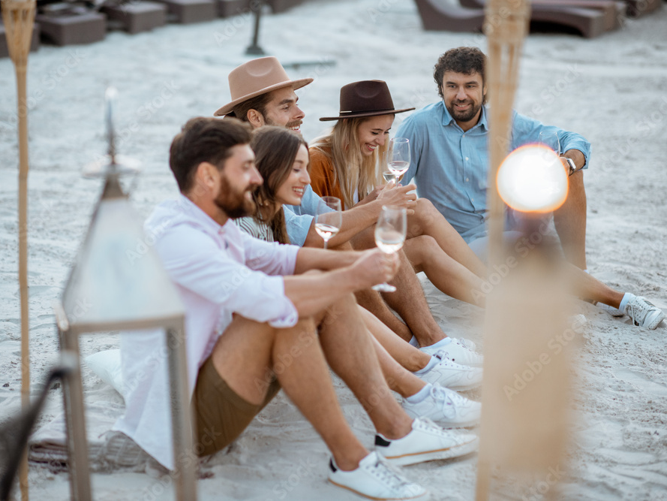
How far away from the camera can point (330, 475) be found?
8.28ft

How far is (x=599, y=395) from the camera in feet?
10.5

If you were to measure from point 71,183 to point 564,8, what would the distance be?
10.7 metres

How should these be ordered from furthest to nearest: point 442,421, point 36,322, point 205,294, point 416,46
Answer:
point 416,46 > point 36,322 > point 442,421 > point 205,294

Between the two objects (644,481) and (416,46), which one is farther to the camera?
(416,46)

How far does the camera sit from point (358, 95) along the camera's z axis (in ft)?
12.7

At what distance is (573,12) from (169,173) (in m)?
9.78

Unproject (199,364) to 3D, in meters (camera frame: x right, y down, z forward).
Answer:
(-0.45, 0.39, 2.45)

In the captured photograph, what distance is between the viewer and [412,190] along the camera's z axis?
3410mm

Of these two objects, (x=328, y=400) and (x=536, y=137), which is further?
(x=536, y=137)

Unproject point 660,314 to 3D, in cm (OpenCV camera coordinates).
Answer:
(176, 34, 385)

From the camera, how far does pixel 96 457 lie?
2.56 m

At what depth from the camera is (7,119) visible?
24.8 feet

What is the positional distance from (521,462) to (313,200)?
1.55 m

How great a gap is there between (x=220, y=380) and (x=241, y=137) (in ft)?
2.65

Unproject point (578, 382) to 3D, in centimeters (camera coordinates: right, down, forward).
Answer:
(113, 61, 332)

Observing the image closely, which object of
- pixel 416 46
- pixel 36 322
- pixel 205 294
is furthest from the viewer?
pixel 416 46

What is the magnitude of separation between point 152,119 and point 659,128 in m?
5.64

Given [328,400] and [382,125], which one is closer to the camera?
[328,400]

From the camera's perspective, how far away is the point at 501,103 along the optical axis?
192 centimetres

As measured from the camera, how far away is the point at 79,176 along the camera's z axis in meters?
6.30

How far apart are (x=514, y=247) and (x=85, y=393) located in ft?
7.93

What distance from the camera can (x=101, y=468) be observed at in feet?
8.45
